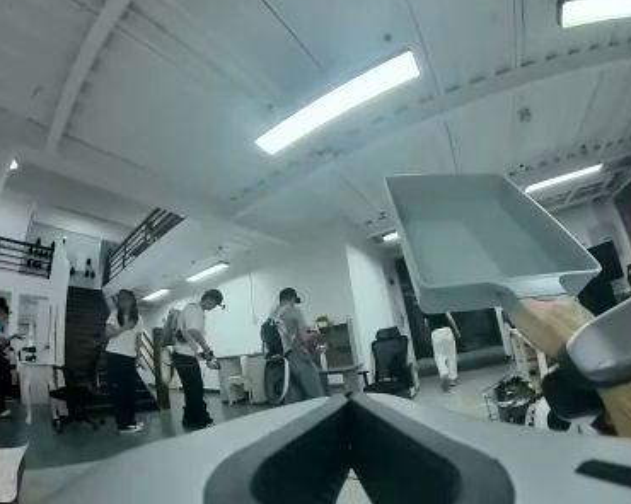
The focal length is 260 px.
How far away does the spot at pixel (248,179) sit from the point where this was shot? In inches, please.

Maybe 107.1in.

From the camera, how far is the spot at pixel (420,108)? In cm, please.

About 190.4cm.

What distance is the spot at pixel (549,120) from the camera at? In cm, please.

The depth is 199.2cm.

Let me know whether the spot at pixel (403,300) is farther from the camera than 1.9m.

Yes

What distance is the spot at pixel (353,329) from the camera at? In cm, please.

The spot at pixel (353,329) sits about 316.1cm away.

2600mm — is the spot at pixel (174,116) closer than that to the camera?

Yes

